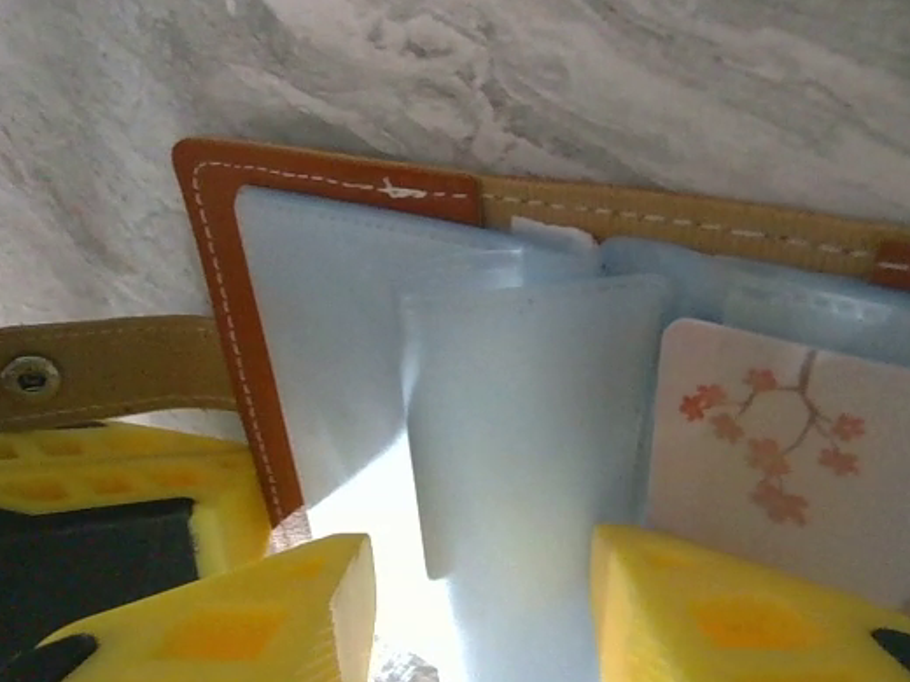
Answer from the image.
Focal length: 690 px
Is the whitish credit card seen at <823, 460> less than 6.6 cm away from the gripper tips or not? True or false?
True
